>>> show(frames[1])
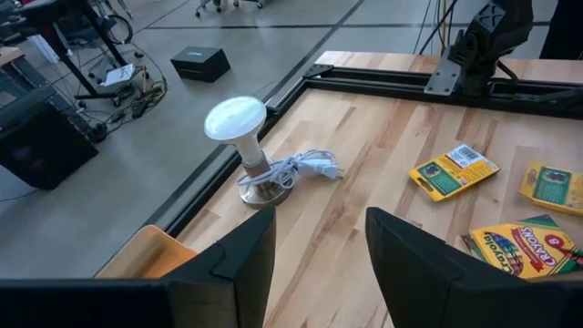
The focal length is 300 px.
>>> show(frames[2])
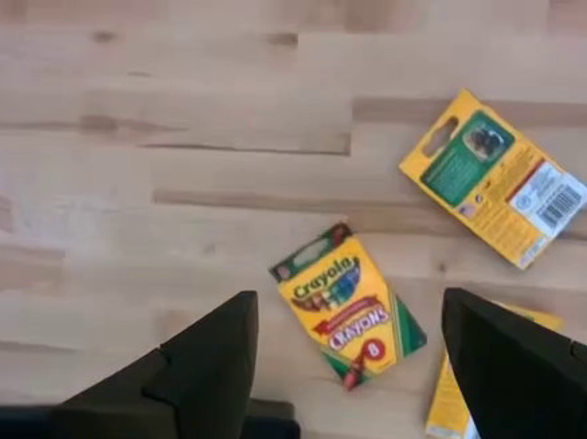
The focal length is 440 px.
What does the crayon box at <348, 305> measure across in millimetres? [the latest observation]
About 73 millimeters.
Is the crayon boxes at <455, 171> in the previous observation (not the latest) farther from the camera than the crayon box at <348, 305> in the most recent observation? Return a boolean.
True
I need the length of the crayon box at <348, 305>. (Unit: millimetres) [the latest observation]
About 111 millimeters.
